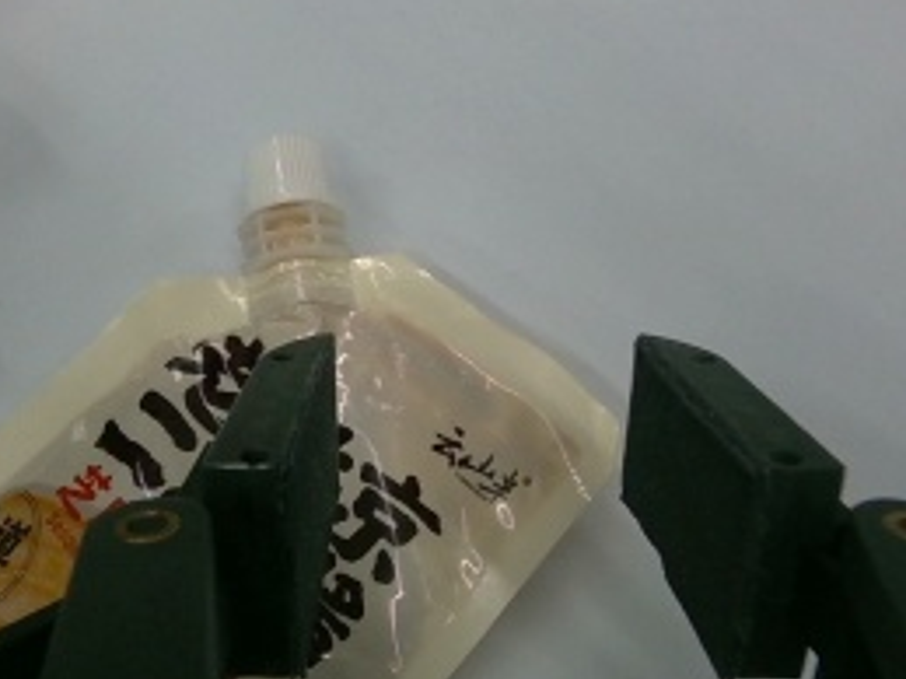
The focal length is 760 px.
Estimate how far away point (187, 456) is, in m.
0.136
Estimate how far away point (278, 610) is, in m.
0.074
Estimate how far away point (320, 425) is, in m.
0.093
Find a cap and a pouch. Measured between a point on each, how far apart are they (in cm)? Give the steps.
Cap: pixel (292, 183), depth: about 17.2 cm
Pouch: pixel (379, 453), depth: about 13.8 cm
Offset in the image plane: about 6.0 cm
Depth offset = 17.2 - 13.8 = 3.4 cm
Total distance = sqrt(offset in the image plane^2 + depth offset^2) = sqrt(6.0^2 + 3.4^2) = 6.9 cm
